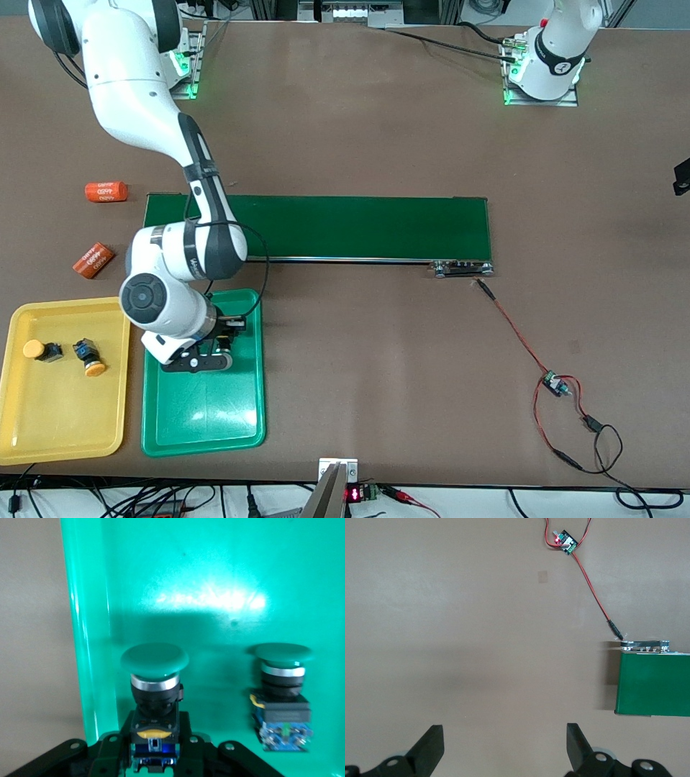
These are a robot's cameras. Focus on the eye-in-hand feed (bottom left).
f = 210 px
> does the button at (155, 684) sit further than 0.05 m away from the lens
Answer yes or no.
Yes
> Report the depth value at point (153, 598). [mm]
177 mm
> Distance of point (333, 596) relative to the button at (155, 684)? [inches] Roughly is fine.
6 in
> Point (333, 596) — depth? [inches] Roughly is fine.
6 in
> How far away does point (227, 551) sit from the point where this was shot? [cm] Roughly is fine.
17 cm
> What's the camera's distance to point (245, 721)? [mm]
187 mm
